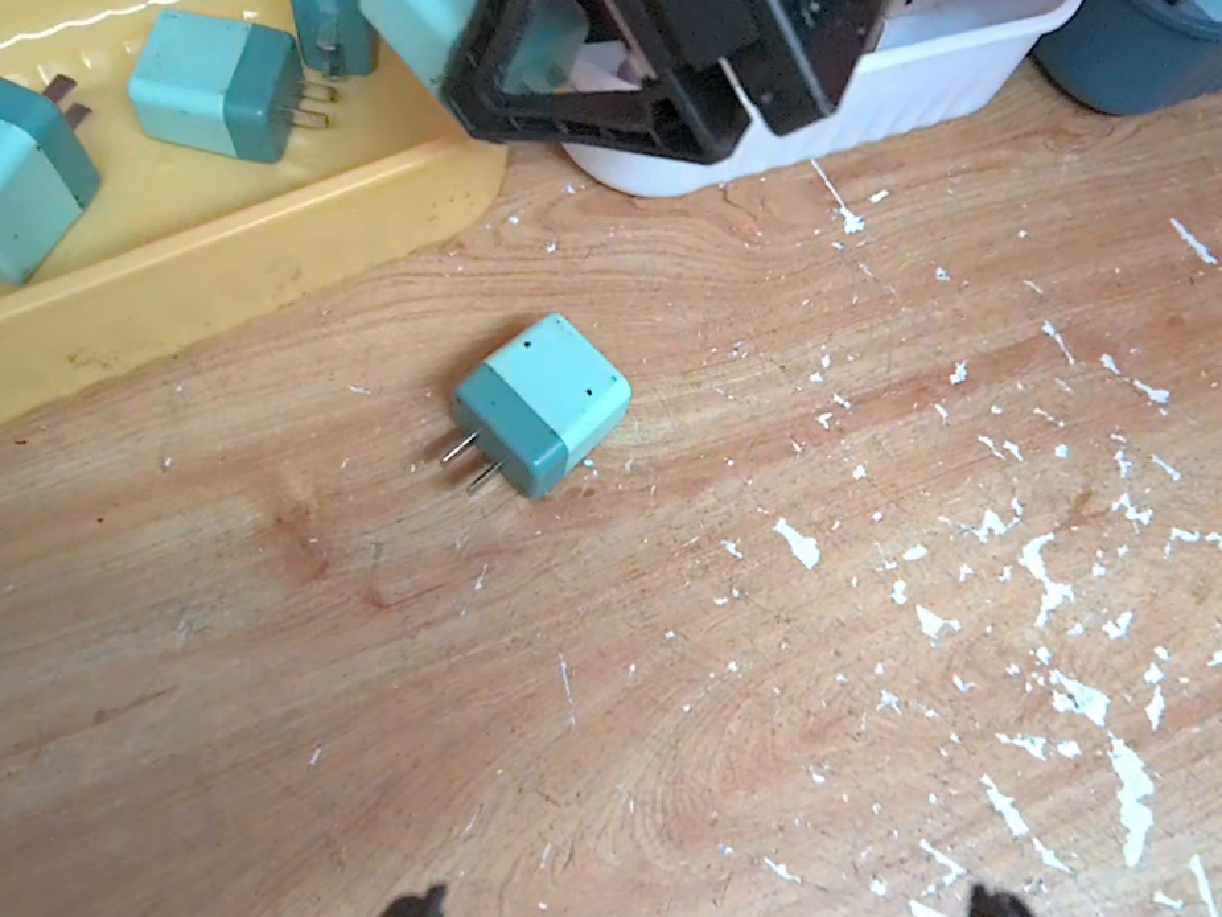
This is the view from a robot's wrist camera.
gripper aperture needed for the light blue plug at x=543, y=399 (inches)? -> Probably around 1.9 inches.
